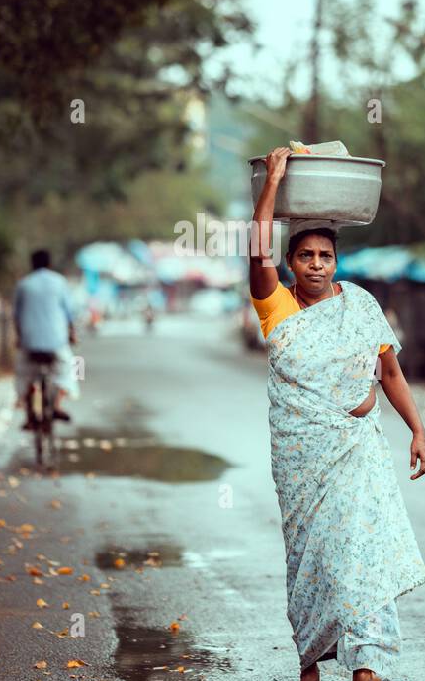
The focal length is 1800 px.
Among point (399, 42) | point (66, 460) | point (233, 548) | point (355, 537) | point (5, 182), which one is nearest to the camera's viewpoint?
point (355, 537)

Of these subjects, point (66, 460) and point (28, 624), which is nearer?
point (28, 624)

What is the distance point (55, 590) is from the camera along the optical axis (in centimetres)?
987

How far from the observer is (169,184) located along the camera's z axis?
7704 cm

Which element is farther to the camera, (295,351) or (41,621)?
(41,621)

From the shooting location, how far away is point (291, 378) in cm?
701

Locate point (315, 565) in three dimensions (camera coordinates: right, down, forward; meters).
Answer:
(0.40, 0.87, 6.96)

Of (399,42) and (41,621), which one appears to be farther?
(399,42)

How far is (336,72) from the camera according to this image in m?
53.7

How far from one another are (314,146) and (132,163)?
35.2 meters

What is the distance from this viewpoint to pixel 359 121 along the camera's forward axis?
177 feet

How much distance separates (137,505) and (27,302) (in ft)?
11.0

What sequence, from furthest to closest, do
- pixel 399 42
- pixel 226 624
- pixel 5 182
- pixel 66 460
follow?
1. pixel 399 42
2. pixel 5 182
3. pixel 66 460
4. pixel 226 624

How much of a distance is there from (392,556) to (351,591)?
0.72 ft

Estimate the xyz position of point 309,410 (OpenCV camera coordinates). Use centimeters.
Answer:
(38, 27, 698)

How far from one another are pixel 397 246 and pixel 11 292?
36.8 ft

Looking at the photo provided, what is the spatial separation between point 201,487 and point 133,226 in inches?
2177

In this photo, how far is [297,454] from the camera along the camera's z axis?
23.0 ft

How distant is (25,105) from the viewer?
17.9 m

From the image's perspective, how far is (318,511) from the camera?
22.8 ft

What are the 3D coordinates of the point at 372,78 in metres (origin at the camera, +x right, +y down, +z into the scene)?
(4.78, -7.84, 53.60)

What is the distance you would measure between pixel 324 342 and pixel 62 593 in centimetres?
335

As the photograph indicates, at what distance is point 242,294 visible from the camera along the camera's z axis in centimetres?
7209
